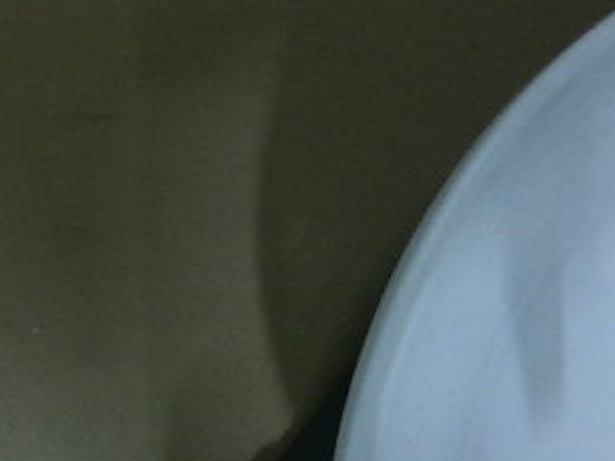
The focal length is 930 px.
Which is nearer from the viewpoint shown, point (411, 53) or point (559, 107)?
point (559, 107)

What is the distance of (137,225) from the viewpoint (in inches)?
7.23

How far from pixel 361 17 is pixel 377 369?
0.072m

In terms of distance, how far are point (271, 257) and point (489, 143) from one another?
2.18 inches

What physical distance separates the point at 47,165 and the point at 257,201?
4.2 cm

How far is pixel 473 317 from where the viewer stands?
0.178 metres

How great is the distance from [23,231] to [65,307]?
0.058ft

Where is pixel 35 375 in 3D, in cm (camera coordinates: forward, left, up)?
(18.7, 5.5, -2.9)

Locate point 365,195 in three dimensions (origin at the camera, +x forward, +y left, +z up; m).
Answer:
(0.196, -0.012, 0.007)

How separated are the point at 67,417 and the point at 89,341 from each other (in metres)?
0.018

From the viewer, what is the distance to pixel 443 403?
0.583ft

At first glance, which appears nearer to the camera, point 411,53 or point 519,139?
point 519,139

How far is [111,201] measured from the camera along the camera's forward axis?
18.1cm

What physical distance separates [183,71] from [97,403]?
7.1 centimetres

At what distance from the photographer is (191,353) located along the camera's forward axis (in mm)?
194

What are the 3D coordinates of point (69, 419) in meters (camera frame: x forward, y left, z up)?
(0.192, 0.049, -0.039)

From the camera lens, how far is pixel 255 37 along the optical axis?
7.11 inches

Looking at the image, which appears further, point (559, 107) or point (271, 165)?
point (271, 165)

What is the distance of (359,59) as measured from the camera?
188 mm

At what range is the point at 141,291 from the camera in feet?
0.615

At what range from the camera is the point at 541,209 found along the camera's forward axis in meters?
0.178
